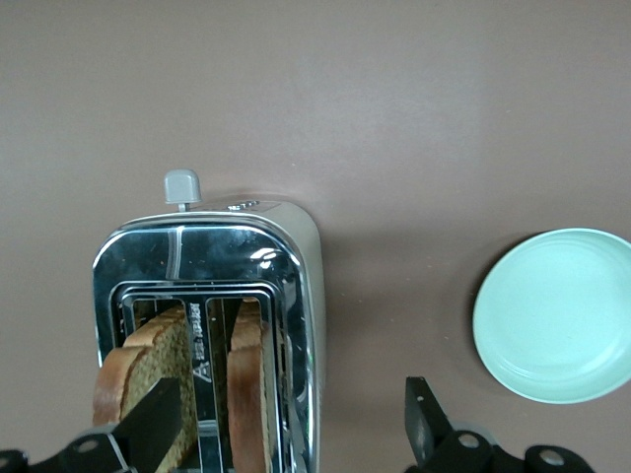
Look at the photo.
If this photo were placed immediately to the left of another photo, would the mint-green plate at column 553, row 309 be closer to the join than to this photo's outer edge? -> yes
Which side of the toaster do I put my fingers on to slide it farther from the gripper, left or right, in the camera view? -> right
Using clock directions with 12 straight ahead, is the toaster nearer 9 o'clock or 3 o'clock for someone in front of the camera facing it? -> 3 o'clock
